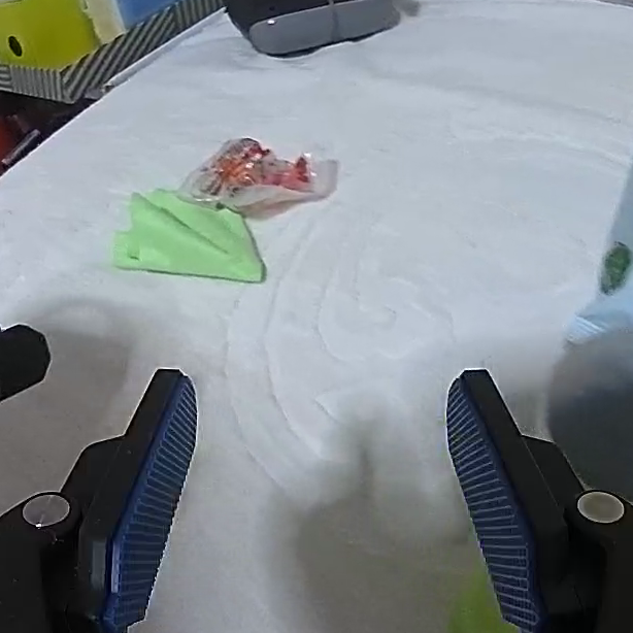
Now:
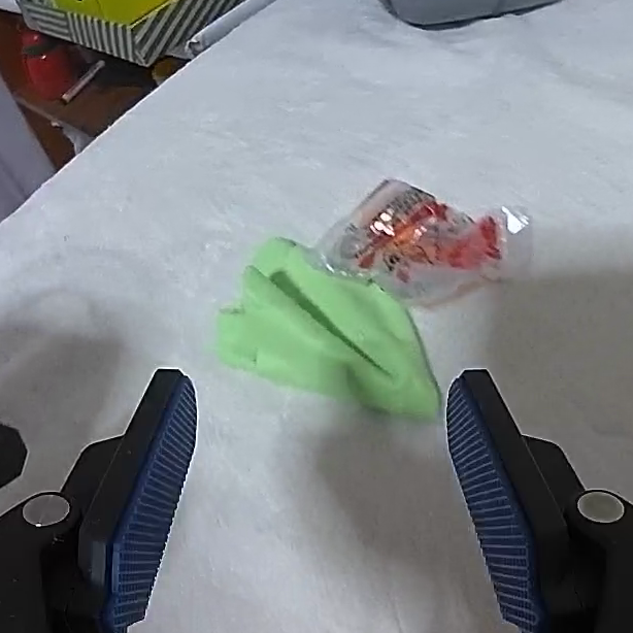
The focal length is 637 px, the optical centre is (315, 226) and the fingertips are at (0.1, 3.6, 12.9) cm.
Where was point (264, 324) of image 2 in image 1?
[144, 234]
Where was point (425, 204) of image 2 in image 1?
[252, 147]
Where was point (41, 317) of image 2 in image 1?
out of view
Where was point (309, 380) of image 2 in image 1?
[176, 267]
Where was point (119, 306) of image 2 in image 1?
[46, 247]
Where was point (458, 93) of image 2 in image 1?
[296, 94]
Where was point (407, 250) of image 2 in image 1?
[241, 178]
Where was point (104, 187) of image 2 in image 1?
[37, 177]
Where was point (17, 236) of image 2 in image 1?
out of view
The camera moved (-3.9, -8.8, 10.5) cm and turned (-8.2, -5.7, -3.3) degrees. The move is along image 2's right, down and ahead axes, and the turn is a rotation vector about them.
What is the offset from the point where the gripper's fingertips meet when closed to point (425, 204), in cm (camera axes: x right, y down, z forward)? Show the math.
Same point in image 1: (252, 147)
Lens distortion: small
Without the rotation = (252, 147) rotated by (8.2, 5.7, 3.3) degrees = (322, 51)
Parallax in y = 51 − 204 = -153 px
Pixels from centre = 51 − 226 = -175 px
Depth = (focal length × move down − pixels from centre × move ahead) ÷ parallax = (637 × (-8.8) − (-175) × 10.5) ÷ (-153) = (-5605.6 − (-1837.5)) ÷ (-153) = -3768.1 ÷ (-153) = 24.6 cm
Right of the camera = (x − centre x) × depth ÷ focal length = (425 − 315) × 24.6 ÷ 637 = 4.2 cm
Down from the camera = (y − centre y) × depth ÷ focal length = (204 − 226) × 24.6 ÷ 637 = -0.8 cm
Offset = (right, down, depth) − fingertips = (4.2, -0.8, 24.6) − (0.1, 3.6, 12.9) = (4.1, -4.4, 11.7) cm
Would the fingertips close on that exact spot? no
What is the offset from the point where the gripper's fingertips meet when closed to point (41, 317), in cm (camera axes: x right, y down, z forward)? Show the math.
Same point in image 1: out of view, so can't triangulate
Estimated depth ≈ 29.0 cm
Right of the camera ≈ -13.5 cm
Down from the camera ≈ 4.5 cm
Offset = (right, down, depth) − fingertips = (-13.5, 4.5, 29.0) − (0.1, 3.6, 12.9) = (-13.6, 0.9, 16.1) cm
Would the fingertips close on that exact spot? no
